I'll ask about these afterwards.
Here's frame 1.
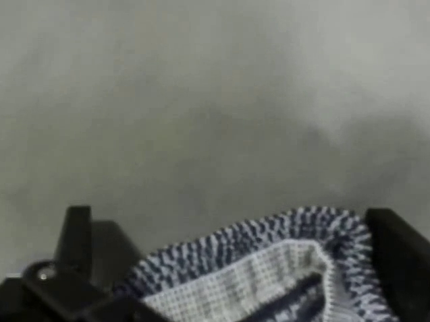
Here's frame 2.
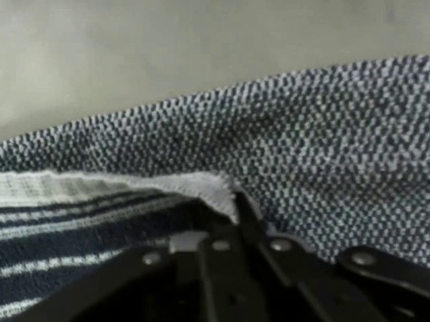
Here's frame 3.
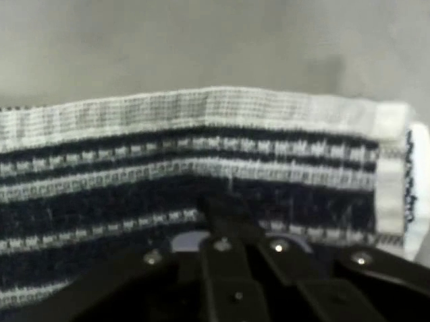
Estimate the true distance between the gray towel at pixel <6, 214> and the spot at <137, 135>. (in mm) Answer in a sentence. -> The gray towel at pixel <6, 214> and the spot at <137, 135> sit about 58 millimeters from each other.
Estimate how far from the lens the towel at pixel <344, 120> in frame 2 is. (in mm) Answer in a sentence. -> The towel at pixel <344, 120> in frame 2 lies at roughly 183 millimeters from the camera.
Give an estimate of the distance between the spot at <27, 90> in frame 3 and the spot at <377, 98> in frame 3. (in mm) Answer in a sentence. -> The vector from the spot at <27, 90> in frame 3 to the spot at <377, 98> in frame 3 has a length of 146 millimeters.
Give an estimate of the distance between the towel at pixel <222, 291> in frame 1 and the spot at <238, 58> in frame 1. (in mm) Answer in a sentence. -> Taking depth into account, the towel at pixel <222, 291> in frame 1 and the spot at <238, 58> in frame 1 are 76 millimeters apart.
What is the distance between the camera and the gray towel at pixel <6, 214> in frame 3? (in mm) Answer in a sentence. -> The camera is separated from the gray towel at pixel <6, 214> in frame 3 by 176 millimeters.
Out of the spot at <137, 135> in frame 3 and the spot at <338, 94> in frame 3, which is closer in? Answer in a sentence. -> In the comparison between the spot at <137, 135> in frame 3 and the spot at <338, 94> in frame 3, the closer to the camera is the spot at <137, 135> in frame 3.
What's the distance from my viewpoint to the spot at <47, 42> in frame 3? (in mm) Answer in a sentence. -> The z-distance from the camera to the spot at <47, 42> in frame 3 is 189 millimeters.
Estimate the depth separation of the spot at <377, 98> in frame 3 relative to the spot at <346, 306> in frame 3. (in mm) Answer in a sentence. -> Behind the spot at <346, 306> in frame 3, at a greater camera distance, sits the spot at <377, 98> in frame 3, by 125 millimeters.
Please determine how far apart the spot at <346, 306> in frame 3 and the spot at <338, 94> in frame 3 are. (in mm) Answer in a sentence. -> From the spot at <346, 306> in frame 3 to the spot at <338, 94> in frame 3 it is 136 millimeters.
